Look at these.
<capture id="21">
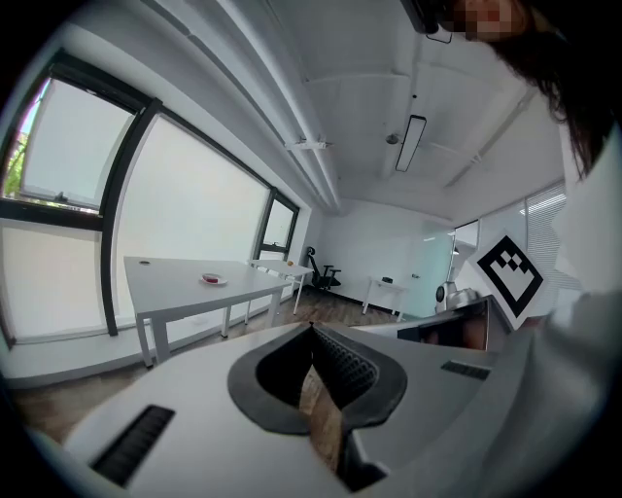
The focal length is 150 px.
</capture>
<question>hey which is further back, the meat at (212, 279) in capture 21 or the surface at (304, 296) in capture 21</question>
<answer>The surface at (304, 296) in capture 21</answer>
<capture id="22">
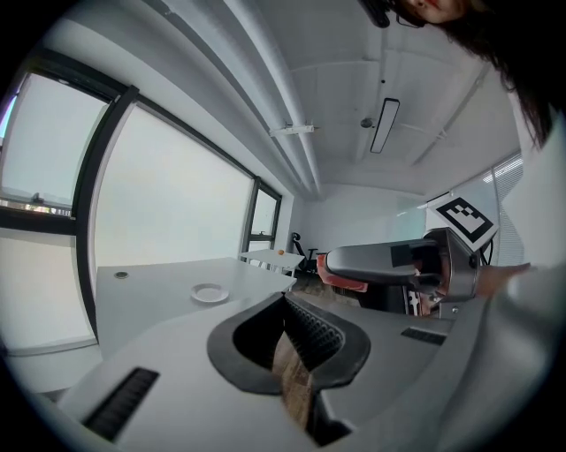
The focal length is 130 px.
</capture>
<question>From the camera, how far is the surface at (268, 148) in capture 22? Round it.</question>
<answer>5 feet</answer>
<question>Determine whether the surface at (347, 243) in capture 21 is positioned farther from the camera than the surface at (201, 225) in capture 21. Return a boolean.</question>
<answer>True</answer>
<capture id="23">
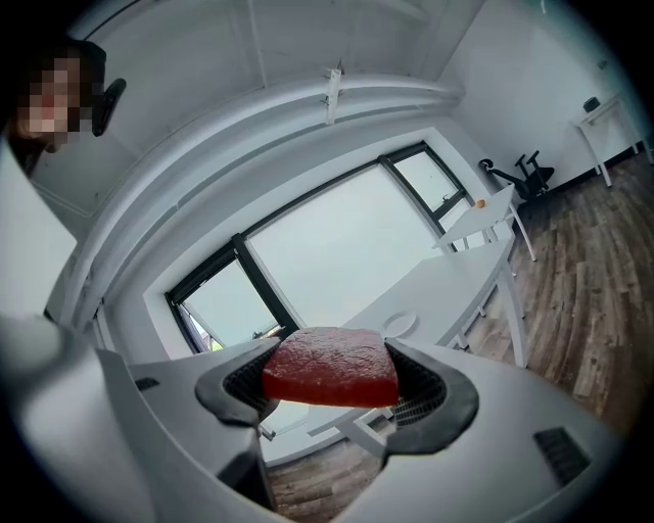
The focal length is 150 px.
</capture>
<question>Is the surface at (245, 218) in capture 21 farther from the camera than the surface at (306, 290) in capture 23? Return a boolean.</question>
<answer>True</answer>
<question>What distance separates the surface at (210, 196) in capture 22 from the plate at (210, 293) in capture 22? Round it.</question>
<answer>3 feet</answer>
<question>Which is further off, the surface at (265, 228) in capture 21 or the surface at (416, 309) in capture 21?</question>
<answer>The surface at (416, 309) in capture 21</answer>
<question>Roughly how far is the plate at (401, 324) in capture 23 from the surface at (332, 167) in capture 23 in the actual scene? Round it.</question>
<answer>4 feet</answer>
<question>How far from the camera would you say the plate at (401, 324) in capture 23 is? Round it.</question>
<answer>2 feet</answer>
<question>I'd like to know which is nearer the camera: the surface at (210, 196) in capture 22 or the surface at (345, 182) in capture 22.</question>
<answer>The surface at (210, 196) in capture 22</answer>
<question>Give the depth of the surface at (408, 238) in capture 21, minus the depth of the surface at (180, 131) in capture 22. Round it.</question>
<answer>7 feet</answer>
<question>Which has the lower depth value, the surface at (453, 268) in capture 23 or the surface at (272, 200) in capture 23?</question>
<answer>The surface at (453, 268) in capture 23</answer>
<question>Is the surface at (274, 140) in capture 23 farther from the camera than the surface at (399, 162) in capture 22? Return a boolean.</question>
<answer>False</answer>
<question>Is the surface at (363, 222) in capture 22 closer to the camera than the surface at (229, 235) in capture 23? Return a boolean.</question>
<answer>False</answer>
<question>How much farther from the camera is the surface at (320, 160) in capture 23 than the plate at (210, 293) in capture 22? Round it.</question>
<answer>2 feet</answer>
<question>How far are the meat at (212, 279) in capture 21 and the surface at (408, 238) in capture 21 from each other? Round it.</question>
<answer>11 feet</answer>
